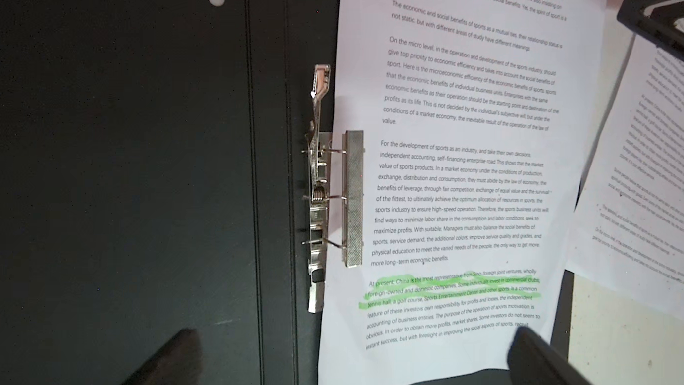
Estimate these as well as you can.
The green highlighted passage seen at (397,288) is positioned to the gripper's right.
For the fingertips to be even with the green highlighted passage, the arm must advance 100 mm.
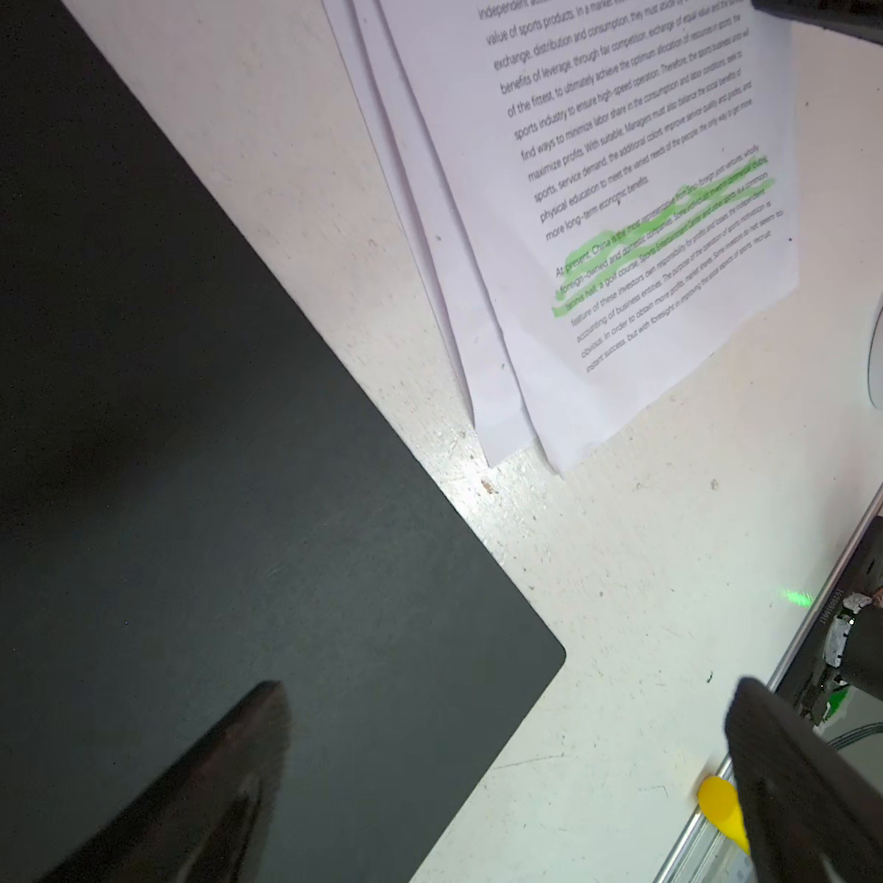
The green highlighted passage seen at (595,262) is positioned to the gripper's right.
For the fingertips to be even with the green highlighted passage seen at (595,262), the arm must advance 141 mm.
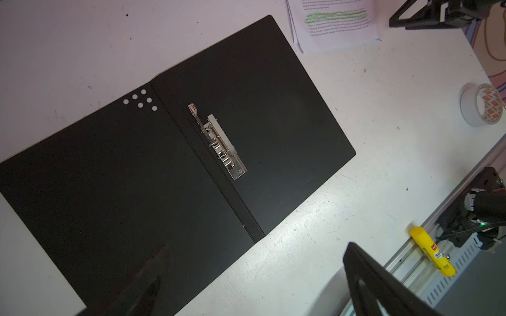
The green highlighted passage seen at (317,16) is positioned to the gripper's right.
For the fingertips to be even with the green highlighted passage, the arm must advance 378 mm.
